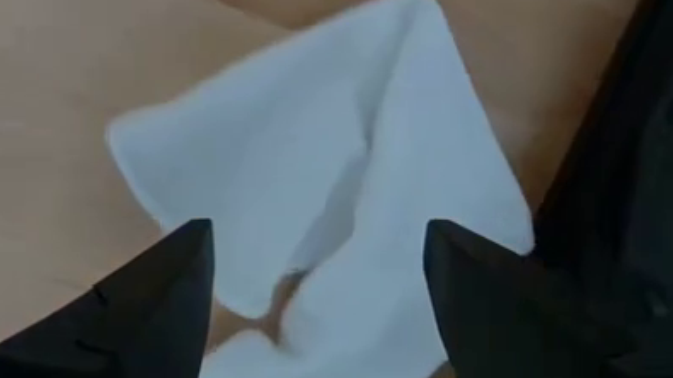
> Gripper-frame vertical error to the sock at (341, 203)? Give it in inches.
The gripper should go 0.8 inches down.
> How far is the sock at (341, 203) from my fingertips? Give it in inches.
2.4 inches from the fingertips.
